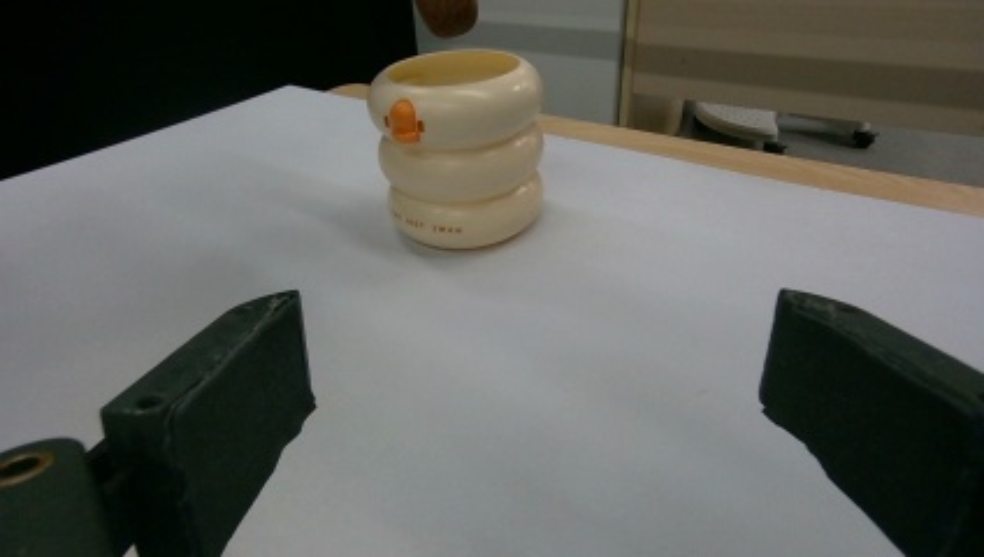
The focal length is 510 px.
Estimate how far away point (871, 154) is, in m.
1.710
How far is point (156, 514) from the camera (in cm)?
6.1
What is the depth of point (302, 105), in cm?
58.5
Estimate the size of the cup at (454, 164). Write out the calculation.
Real size ≈ 12.8 cm
Opposite edges: (454, 52), (454, 249)
Size in the image = 249 - 52 = 197 px
